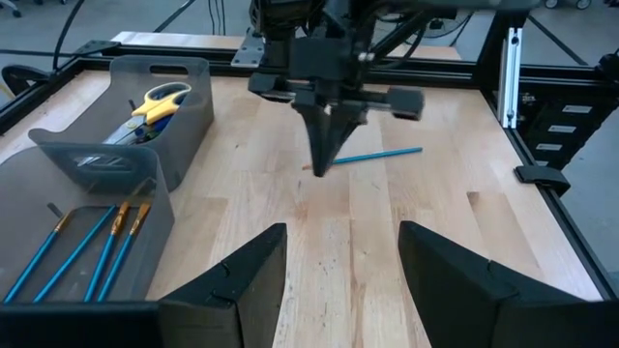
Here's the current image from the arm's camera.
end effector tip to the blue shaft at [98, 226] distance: 32.2 cm
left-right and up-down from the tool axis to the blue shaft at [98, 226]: left by 23.6 cm / down by 10.5 cm
